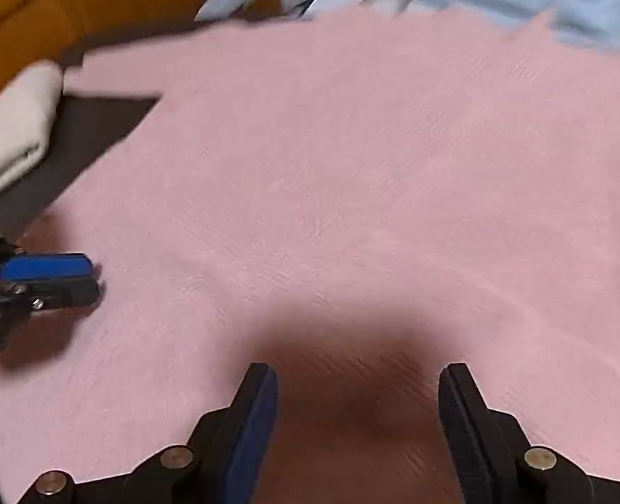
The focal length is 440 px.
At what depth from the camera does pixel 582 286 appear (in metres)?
0.157

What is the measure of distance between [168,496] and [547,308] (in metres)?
0.151

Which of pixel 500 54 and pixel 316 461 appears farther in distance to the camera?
pixel 500 54

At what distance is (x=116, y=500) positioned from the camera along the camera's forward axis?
72 mm

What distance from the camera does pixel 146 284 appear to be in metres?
0.218

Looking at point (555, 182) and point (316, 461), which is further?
point (555, 182)

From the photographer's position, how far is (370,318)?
0.564 ft

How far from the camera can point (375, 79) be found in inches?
10.55

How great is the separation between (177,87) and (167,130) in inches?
2.41

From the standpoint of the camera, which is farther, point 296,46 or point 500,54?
point 296,46

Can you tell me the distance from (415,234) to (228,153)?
0.128m

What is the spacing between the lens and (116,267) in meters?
0.230

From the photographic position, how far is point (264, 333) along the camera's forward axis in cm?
18.2

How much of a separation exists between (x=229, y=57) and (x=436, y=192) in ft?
0.746

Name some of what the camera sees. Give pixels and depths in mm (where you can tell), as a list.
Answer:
- pink sweater (429, 215): 195 mm
- dark table (102, 116)

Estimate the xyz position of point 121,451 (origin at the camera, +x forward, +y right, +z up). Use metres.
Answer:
(0.170, -0.087, -0.088)

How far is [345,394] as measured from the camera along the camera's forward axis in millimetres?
159

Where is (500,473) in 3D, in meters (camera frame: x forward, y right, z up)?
(0.071, 0.036, -0.043)
